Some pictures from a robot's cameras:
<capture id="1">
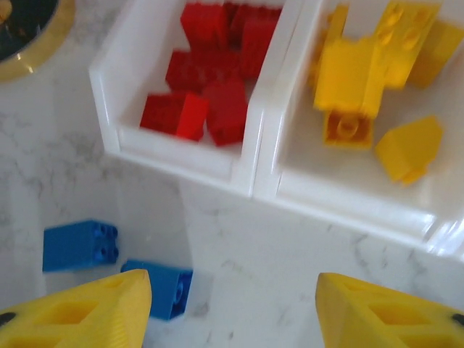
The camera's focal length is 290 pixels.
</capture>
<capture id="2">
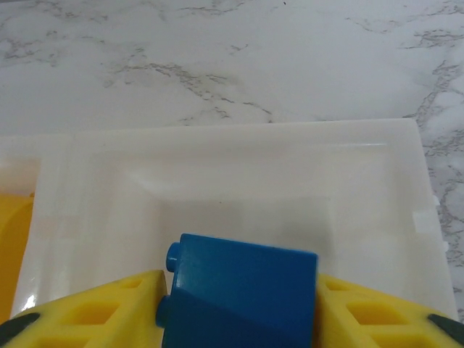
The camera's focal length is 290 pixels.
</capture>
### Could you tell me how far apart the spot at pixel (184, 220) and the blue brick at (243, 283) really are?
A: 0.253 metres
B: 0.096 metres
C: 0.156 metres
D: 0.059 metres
B

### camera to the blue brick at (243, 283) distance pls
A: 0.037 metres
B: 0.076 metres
B

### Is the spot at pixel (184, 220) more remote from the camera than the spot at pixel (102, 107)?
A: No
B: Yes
A

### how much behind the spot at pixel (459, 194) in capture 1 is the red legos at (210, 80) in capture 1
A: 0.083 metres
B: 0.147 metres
A

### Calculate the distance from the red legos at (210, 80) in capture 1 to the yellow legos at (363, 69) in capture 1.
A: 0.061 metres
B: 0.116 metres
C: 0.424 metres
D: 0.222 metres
B

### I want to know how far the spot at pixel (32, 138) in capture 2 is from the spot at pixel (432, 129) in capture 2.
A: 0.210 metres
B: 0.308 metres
A

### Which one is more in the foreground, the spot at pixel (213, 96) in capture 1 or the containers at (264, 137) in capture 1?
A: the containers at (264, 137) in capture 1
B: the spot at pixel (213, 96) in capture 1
A

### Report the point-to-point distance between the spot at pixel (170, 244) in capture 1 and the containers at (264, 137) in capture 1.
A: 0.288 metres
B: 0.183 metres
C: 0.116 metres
C

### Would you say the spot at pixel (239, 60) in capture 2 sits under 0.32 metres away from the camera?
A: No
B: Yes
B

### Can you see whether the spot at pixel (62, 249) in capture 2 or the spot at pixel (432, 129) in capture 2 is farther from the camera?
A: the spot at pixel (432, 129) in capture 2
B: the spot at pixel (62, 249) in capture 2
A

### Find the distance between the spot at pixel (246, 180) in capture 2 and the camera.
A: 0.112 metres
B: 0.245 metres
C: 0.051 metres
A

